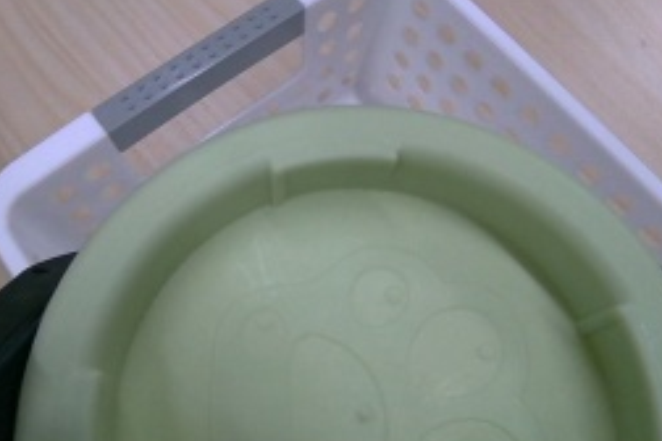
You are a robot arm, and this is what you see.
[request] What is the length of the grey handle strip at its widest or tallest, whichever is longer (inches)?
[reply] 3.1 inches
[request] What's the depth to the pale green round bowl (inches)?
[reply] 2.9 inches
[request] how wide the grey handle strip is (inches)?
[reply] 0.6 inches
